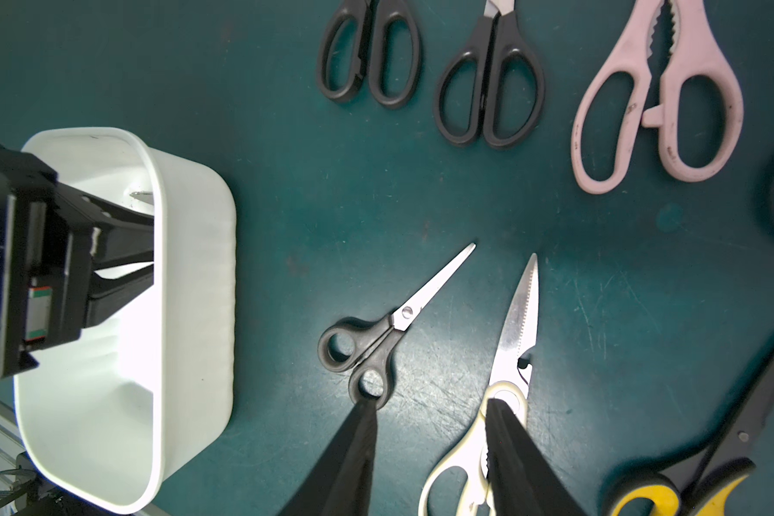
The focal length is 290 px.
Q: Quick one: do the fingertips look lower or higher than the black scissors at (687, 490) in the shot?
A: higher
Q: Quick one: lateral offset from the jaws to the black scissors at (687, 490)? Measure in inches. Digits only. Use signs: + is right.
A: +5.7
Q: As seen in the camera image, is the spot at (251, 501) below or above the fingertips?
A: below
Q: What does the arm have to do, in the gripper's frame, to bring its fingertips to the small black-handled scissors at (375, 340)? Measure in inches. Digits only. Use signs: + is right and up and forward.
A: (-1.4, -2.2, +4.0)
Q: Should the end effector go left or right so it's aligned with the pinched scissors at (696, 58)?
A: right
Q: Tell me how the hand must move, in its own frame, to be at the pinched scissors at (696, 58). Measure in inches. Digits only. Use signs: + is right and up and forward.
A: (+5.5, +4.2, +4.6)
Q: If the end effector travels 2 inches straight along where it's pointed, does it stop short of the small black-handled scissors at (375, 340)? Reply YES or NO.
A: YES
